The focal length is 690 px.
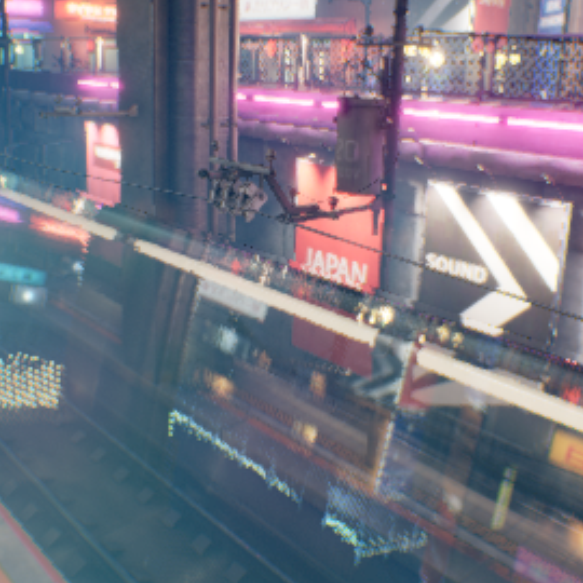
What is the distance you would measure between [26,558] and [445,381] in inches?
304

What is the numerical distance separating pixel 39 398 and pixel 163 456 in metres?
4.43

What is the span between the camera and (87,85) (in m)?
23.1

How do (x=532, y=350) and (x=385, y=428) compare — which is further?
(x=385, y=428)

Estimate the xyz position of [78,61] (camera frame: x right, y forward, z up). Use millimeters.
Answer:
(-14183, 44745, 15409)

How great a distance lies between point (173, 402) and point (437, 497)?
257 inches

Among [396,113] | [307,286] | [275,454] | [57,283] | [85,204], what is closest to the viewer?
[307,286]

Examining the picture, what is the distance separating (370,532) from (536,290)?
5049 mm

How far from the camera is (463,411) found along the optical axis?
513 inches

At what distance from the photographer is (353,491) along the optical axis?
13.3 metres

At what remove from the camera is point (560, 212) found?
10819mm

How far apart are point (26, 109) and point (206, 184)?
14234mm

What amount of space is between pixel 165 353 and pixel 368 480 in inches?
239

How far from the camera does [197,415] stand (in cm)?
1588

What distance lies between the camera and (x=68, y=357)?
797 inches

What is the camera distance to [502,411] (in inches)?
488

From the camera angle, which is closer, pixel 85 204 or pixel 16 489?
pixel 85 204

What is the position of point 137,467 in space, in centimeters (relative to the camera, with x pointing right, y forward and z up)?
(-341, 1567, -381)

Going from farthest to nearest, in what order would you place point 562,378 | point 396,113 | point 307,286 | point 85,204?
point 396,113 > point 85,204 > point 307,286 > point 562,378

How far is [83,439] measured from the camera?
16849mm

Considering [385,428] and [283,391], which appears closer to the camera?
[385,428]

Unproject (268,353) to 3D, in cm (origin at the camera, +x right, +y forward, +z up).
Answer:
(-59, 1806, -152)

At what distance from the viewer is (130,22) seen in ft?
49.2
